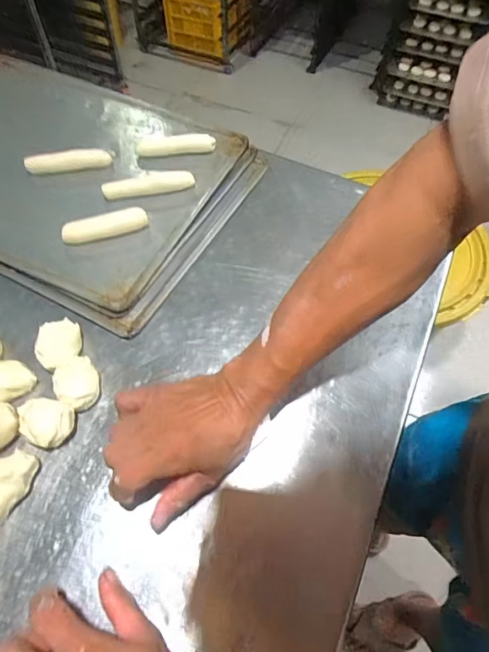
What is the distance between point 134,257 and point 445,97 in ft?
6.566

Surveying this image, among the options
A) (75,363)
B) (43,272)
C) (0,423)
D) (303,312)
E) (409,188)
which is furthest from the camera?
(43,272)

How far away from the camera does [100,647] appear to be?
10.69 inches

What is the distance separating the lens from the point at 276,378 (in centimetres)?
34.2

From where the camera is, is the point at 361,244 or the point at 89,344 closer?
the point at 361,244

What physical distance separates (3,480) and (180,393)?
160mm

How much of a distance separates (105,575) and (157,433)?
0.381 feet

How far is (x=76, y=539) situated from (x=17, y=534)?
0.167ft

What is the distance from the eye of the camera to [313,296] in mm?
324

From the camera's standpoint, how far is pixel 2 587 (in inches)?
13.24

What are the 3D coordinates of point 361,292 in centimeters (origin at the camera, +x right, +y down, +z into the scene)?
(8.5, -2.5, 30.6)

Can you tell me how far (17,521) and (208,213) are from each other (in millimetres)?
384

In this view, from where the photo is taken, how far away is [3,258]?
1.598 ft

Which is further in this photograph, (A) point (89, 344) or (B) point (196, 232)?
(B) point (196, 232)

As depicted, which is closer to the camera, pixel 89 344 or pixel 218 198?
pixel 89 344

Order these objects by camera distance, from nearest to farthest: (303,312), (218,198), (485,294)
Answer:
(303,312) → (218,198) → (485,294)

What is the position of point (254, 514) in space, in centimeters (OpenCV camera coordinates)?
(0.8, 16.4, 36.7)

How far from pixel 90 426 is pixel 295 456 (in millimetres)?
197

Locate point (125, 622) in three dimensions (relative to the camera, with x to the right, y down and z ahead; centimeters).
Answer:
(-8.6, 21.4, 30.3)

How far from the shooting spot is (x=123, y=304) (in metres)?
0.455

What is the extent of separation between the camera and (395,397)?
0.419 meters

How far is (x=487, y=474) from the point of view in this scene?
41.9cm

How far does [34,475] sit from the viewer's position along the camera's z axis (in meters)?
0.379
